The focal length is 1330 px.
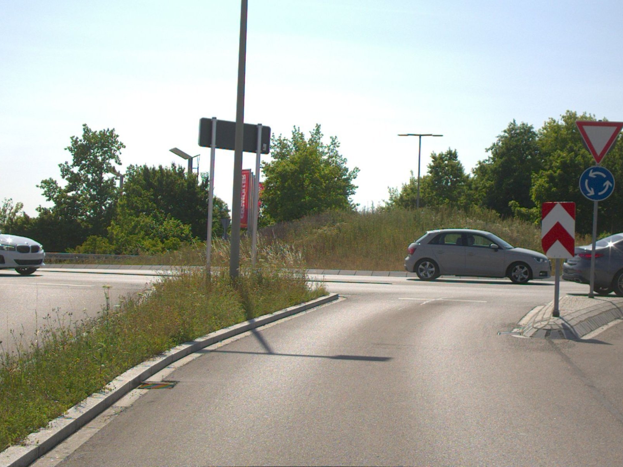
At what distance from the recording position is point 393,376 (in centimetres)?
1253

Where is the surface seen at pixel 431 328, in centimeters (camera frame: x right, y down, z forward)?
(163, 128, 1807)

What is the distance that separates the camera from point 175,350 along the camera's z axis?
13.3 metres

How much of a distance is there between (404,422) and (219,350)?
5100 millimetres

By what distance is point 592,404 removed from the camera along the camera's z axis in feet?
35.6

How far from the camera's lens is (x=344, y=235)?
49.7m

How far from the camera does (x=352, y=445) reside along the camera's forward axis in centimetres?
869

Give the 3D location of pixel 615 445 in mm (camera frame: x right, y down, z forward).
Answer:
(2033, 1406, 8945)

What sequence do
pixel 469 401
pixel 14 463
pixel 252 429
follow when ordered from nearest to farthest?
1. pixel 14 463
2. pixel 252 429
3. pixel 469 401

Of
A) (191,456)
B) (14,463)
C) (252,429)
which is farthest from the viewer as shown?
(252,429)

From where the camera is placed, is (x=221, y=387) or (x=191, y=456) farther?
(x=221, y=387)

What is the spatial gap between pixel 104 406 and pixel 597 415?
3734 mm

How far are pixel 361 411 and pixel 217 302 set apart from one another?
25.4 ft

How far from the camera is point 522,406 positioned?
10.7 metres

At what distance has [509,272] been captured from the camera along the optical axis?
35.4 meters

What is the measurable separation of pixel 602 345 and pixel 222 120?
9.28m

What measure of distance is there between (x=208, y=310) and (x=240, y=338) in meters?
1.70

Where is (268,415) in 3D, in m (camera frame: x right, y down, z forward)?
(-0.32, 1.35, 9.99)

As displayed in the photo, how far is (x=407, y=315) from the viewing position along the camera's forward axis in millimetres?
20446

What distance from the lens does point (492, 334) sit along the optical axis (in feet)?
57.3

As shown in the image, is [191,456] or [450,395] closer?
[191,456]

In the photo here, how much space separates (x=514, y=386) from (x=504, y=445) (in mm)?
3143

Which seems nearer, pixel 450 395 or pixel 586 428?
pixel 586 428
